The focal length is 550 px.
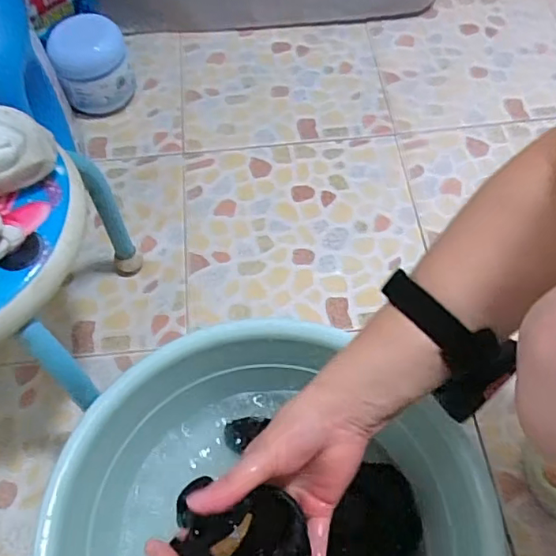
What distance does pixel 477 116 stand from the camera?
0.83 metres

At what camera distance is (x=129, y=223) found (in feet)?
2.43

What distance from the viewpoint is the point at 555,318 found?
9.62 inches

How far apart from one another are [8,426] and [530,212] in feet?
1.83

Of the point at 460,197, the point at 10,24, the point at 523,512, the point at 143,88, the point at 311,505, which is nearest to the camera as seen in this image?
the point at 311,505

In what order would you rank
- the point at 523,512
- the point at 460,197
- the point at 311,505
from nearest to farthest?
the point at 311,505, the point at 523,512, the point at 460,197

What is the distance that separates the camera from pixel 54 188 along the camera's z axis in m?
0.44

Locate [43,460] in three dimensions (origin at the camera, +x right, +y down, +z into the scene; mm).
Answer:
(-248, 193, 569)

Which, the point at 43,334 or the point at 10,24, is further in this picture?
the point at 10,24

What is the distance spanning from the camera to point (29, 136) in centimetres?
42.8

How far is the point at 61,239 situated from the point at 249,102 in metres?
0.54

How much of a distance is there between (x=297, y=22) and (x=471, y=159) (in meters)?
0.40

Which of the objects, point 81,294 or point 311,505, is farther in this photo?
point 81,294

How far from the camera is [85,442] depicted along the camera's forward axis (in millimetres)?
457

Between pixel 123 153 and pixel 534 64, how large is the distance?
641 mm

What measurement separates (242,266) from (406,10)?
22.02 inches

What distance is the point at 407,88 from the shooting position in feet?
2.86

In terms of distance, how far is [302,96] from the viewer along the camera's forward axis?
870 millimetres

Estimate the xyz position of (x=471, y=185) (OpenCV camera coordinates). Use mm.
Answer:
(261, -124, 760)

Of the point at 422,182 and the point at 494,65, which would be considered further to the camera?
the point at 494,65

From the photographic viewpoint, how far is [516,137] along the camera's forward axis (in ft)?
2.63

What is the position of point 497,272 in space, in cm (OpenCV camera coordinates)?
(13.6, -0.3, 34.8)

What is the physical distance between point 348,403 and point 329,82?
2.126 feet
